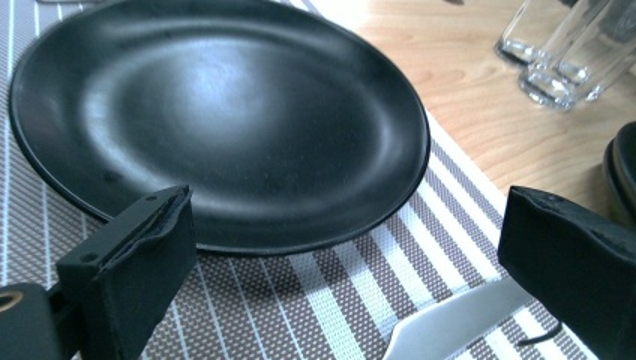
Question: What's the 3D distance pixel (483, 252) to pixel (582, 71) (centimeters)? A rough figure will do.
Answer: 22

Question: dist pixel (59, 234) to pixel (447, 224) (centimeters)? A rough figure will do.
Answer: 19

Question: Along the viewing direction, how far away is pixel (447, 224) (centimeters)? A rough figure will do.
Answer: 19

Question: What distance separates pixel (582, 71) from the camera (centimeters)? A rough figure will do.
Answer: 28

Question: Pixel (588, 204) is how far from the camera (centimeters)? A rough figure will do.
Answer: 23

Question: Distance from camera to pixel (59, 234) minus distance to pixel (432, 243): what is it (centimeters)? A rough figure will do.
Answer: -4

